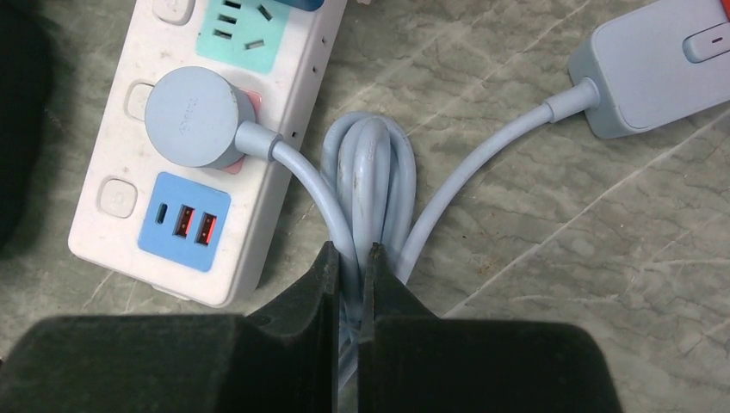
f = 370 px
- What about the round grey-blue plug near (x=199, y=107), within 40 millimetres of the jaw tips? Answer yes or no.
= no
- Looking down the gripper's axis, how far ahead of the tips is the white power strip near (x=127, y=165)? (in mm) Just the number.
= 30
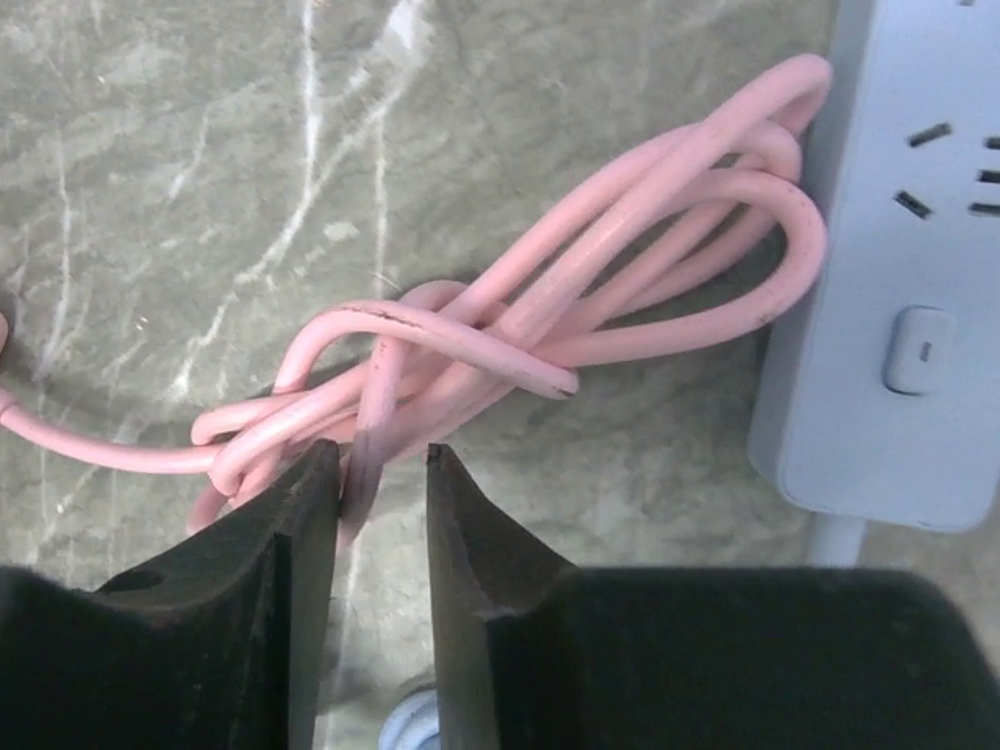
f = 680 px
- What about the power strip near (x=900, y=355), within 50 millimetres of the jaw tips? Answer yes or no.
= no
